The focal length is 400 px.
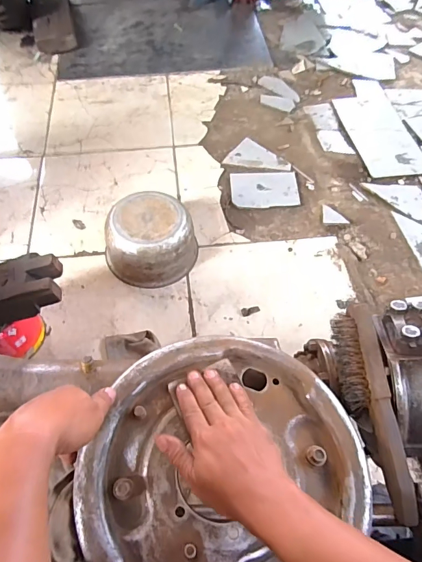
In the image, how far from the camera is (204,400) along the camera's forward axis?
0.435 m

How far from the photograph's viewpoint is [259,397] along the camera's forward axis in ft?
1.511

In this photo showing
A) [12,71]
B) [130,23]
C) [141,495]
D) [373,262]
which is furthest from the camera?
[130,23]

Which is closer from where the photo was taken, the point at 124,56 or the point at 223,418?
the point at 223,418

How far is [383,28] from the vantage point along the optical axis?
65.77 inches

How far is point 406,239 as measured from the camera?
41.71 inches

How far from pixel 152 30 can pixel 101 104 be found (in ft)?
1.577

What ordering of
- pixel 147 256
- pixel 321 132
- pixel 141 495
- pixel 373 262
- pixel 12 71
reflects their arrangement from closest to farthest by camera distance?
1. pixel 141 495
2. pixel 147 256
3. pixel 373 262
4. pixel 321 132
5. pixel 12 71

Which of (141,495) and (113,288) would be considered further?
(113,288)

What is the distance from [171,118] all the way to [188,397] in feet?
3.599

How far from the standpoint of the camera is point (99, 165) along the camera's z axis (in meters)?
1.201

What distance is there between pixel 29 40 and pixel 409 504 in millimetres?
1857

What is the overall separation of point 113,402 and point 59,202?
82.0cm

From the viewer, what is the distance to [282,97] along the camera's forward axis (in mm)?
1375

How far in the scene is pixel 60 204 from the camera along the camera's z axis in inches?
43.27

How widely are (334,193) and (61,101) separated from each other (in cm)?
93.8

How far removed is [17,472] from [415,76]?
1706 millimetres

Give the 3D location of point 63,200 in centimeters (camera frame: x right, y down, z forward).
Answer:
(-41.1, -22.2, 110.7)

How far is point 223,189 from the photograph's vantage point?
45.35 inches

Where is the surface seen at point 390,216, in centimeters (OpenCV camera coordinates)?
(47.8, -17.0, 110.8)

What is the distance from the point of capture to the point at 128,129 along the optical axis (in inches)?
50.72

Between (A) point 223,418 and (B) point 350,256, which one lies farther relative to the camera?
(B) point 350,256

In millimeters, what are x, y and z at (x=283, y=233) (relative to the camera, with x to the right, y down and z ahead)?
(190, -123, 1079)
